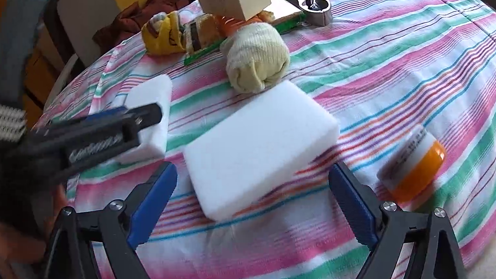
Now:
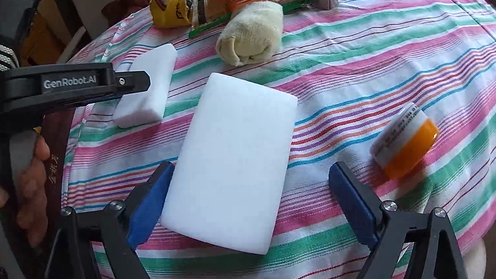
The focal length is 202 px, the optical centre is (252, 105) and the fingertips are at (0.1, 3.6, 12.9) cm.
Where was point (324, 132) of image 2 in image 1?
[334, 158]
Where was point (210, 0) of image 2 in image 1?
[202, 24]
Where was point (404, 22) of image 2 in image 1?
[399, 31]
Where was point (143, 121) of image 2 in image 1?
[146, 156]
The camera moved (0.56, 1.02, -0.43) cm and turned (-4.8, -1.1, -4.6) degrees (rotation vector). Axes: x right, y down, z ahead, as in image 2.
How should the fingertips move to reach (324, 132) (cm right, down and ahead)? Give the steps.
In image 1: (334, 158)
Lens distortion: too large to triangulate
Depth by eye ≈ 12.9 cm
Right of the camera ≈ 4.8 cm
Down from the camera ≈ 1.8 cm
From the fingertips = (right, down, depth) - fingertips = (4.8, 1.8, 12.9) - (0.1, 3.6, 12.9) = (4.7, -1.8, 0.0) cm
Between the fingers? maybe
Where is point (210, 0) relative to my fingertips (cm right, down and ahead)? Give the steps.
In image 1: (202, 24)
Lens distortion: too large to triangulate
Depth by eye ≈ 26.1 cm
Right of the camera ≈ -6.1 cm
Down from the camera ≈ -15.3 cm
From the fingertips = (right, down, depth) - fingertips = (-6.1, -15.3, 26.1) - (0.1, 3.6, 12.9) = (-6.2, -18.9, 13.2) cm
Between the fingers? no
